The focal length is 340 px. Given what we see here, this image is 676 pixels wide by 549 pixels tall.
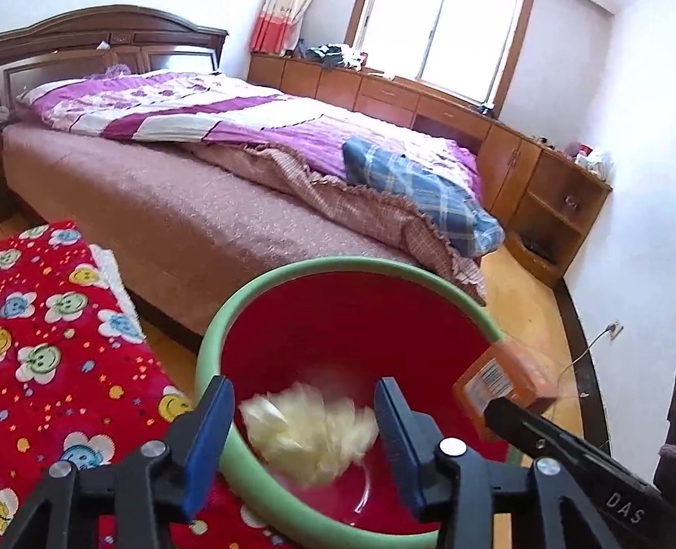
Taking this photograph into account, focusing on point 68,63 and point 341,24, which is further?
point 341,24

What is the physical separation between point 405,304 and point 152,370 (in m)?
0.23

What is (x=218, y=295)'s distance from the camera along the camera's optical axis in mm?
622

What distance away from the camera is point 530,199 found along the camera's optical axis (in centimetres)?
211.4

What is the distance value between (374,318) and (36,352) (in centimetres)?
29.5

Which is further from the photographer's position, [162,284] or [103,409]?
[162,284]

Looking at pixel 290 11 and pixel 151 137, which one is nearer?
pixel 151 137

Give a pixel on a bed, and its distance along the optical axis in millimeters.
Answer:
(203, 199), 634 millimeters

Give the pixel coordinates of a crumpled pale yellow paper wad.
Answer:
(312, 434)

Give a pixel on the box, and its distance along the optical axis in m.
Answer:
(503, 379), 0.160 m

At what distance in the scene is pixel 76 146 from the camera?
0.76m

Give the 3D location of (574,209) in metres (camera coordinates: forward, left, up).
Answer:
(1.874, -1.644, 0.474)

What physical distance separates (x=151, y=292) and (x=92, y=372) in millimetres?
615

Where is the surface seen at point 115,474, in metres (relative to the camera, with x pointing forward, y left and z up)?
(0.059, 0.055, -0.050)

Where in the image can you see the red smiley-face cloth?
(12, 330)

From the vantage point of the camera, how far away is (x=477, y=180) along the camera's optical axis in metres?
1.27

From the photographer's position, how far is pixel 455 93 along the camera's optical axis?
2687 millimetres

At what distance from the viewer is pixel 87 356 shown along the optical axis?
0.17 meters

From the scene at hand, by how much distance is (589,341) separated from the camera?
1.27 meters

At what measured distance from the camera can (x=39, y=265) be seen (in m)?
0.22

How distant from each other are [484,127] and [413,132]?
3.360 ft
